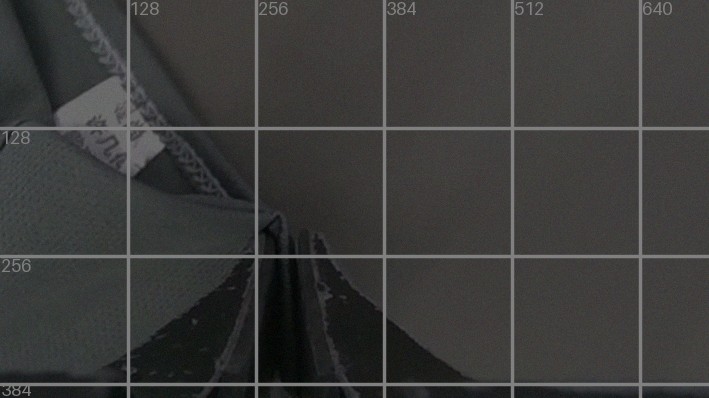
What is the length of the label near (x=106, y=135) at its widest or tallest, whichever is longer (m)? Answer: 0.022 metres
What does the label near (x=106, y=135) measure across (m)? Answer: 0.015 metres
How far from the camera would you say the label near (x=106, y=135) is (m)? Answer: 0.157 metres
